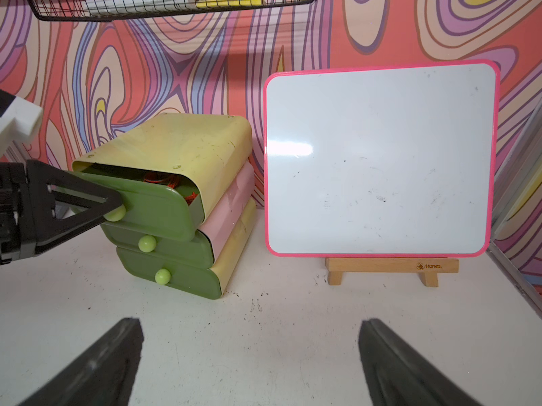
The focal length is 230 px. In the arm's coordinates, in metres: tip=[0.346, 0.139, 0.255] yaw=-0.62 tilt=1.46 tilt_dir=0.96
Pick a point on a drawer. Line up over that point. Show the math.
Drawer: pixel (186, 148)
Going straight down, the gripper lands: below the picture
Offset right in the picture ≈ -0.093 m
Offset up in the picture ≈ 0.239 m
Picture right, in the arm's axes = (cos(yaw), sin(yaw)) = (cos(-0.62), sin(-0.62)) = (0.814, -0.581)
Picture up, in the arm's axes = (-sin(yaw), cos(yaw)) = (0.581, 0.814)
Move = offset right × picture right + offset up × picture up = -0.093 × (0.814, -0.581) + 0.239 × (0.581, 0.814) = (0.063, 0.249) m
Goal = tip + move = (0.346, 0.139) + (0.063, 0.249) = (0.409, 0.388) m
Length of the move = √(0.063² + 0.249²) = 0.257 m
Lined up before the move (within 0.02 m)? 0.257 ≥ 0.02, so no
